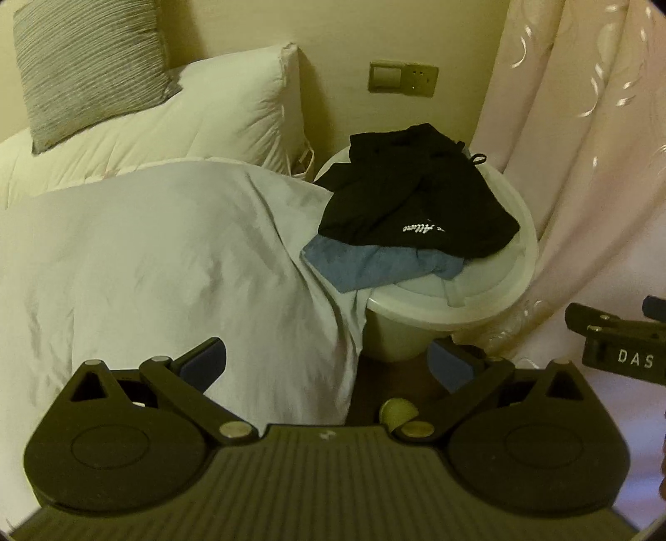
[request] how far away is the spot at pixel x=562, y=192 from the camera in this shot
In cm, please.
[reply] 44.0 centimetres
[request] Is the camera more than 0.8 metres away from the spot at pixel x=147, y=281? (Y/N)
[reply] N
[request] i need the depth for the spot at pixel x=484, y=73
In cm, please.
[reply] 59.2 centimetres
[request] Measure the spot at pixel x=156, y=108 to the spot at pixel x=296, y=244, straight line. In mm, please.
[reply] 372 millimetres
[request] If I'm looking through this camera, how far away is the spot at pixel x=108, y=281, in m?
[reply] 0.356 metres
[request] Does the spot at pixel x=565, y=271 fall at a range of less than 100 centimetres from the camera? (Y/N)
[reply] Y
